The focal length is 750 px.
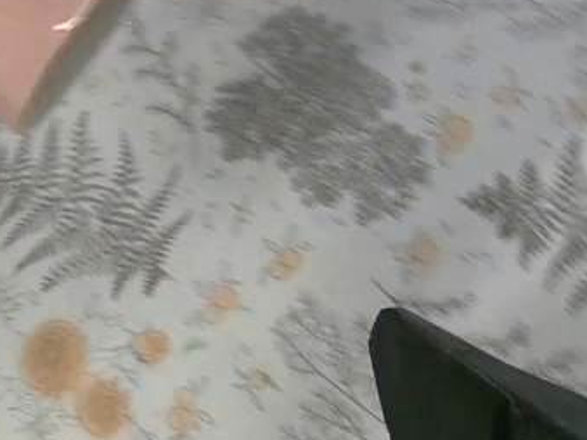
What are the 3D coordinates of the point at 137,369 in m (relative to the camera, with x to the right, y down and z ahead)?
(-0.077, 0.074, 0.361)

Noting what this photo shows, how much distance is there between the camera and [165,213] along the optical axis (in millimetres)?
384

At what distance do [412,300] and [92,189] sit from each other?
0.181 metres

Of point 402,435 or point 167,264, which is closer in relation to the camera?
point 402,435

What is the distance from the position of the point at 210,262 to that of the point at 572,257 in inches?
6.25

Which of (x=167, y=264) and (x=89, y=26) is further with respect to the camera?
(x=167, y=264)

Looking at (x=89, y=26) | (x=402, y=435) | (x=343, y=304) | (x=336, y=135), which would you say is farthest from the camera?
(x=336, y=135)

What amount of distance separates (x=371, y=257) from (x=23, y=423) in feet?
0.639

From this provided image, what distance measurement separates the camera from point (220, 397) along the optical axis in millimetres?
345

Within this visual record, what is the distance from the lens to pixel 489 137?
35.2 centimetres

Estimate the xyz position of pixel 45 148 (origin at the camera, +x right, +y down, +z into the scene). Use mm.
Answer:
(-144, -42, 419)

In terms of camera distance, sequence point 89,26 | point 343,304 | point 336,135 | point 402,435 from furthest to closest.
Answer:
point 336,135 > point 343,304 > point 89,26 > point 402,435

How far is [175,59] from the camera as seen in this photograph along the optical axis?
0.413 metres

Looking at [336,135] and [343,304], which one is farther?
[336,135]

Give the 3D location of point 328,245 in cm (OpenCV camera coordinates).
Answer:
(1.4, 1.2, 35.5)

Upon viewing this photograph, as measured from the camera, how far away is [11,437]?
36.8cm

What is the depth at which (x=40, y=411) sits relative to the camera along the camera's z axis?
368 millimetres

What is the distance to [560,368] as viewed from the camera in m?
0.314

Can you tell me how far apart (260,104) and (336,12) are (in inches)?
2.39

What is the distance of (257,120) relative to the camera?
38.7 cm

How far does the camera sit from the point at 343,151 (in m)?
0.368

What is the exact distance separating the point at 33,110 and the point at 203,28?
0.237 meters
